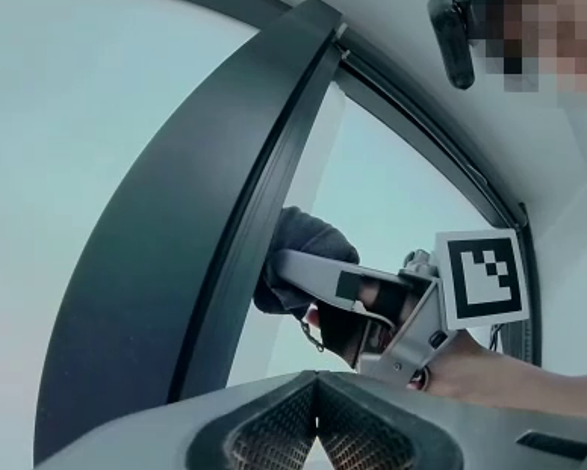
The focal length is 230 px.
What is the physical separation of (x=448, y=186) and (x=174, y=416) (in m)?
0.723

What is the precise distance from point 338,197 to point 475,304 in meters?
0.331

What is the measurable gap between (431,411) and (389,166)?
20.15 inches

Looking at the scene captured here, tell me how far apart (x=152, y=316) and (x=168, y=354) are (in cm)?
2.5

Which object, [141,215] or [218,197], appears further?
[218,197]

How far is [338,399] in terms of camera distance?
3.04 inches

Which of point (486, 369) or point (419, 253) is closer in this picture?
point (486, 369)

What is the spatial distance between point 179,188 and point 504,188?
0.793 metres

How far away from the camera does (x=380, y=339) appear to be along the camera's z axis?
6.76 inches

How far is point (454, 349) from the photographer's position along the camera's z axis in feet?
0.425

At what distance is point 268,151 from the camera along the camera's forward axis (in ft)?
0.686

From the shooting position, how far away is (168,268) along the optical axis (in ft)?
0.436

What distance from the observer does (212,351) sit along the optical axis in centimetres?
14.3

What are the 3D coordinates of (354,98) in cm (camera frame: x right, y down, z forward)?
(13.2, -31.0, 47.1)

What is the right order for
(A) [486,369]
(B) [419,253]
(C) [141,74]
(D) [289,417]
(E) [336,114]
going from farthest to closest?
(E) [336,114] → (C) [141,74] → (B) [419,253] → (A) [486,369] → (D) [289,417]

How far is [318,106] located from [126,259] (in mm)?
276

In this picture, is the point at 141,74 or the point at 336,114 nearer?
the point at 141,74

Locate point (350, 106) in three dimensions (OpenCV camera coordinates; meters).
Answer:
(0.122, -0.290, 0.473)

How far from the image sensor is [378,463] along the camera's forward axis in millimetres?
53

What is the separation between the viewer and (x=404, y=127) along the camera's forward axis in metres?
0.482

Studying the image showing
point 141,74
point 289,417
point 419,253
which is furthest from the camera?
point 141,74

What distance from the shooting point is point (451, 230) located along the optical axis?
560 mm

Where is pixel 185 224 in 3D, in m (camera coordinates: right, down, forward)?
(-0.071, -0.008, 0.145)
